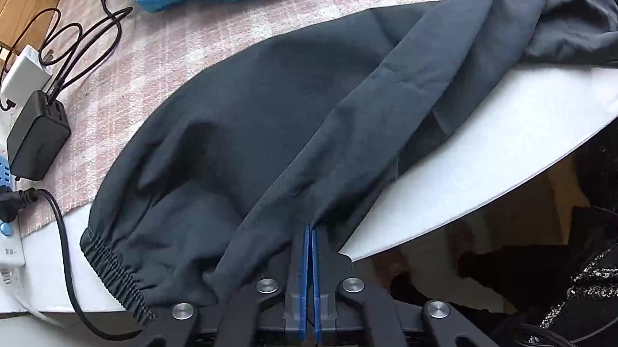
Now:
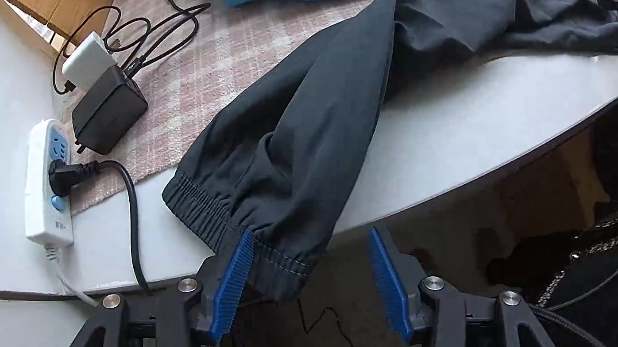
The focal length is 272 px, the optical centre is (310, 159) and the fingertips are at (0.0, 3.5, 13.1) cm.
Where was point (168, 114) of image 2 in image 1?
[86, 142]
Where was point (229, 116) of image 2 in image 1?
[127, 158]
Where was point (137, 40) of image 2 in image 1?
[67, 51]
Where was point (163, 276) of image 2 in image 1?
[94, 308]
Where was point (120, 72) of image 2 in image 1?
[41, 98]
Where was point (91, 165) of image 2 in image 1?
[27, 193]
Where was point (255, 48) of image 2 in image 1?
[167, 64]
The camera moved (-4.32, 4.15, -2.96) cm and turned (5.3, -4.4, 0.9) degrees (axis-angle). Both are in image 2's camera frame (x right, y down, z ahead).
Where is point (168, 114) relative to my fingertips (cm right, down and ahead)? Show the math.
Match in image 1: (86, 142)
Lens distortion: noticeable, but triangulation still works here
With the camera's turn undone = (86, 142) rotated by (-5.3, 4.4, -0.9) degrees = (119, 171)
Shift in y = 171 - 114 = 57 px
Pixels from centre = 171 - 159 = 12 px
Depth = (focal length * move down - pixels from centre * move ahead) / shift = (272 * 4.15 - 12 * (-2.96)) / 57 = (1128.8 - (-35.52)) / 57 = 1164.32 / 57 = 20.4 cm
Right of the camera ≈ -12.0 cm
Down from the camera ≈ -3.9 cm
From the fingertips = (right, down, depth) - fingertips = (-12.0, -3.9, 20.4) - (0.0, 3.5, 13.1) = (-12.0, -7.4, 7.3) cm
Between the fingers? no
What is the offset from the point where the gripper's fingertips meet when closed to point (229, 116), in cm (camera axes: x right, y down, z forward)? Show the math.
Match in image 1: (127, 158)
Lens distortion: too large to triangulate
Depth by eye ≈ 16.1 cm
Right of the camera ≈ -5.0 cm
Down from the camera ≈ -2.7 cm
From the fingertips = (right, down, depth) - fingertips = (-5.0, -2.7, 16.1) - (0.0, 3.5, 13.1) = (-5.0, -6.2, 3.0) cm
Between the fingers? no
